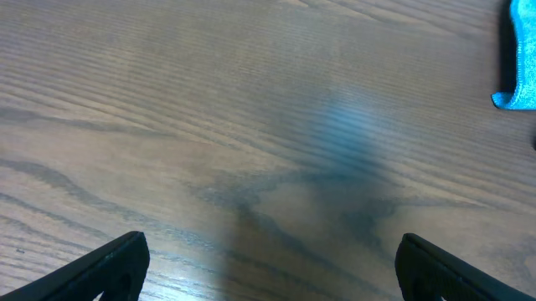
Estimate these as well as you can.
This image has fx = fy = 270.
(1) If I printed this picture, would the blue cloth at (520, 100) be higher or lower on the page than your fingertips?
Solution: higher
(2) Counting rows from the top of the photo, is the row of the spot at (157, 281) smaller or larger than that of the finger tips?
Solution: larger
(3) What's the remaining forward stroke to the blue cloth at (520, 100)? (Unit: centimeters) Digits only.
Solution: 16.0
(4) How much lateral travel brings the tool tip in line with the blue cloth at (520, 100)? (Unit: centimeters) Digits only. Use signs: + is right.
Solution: +21.8
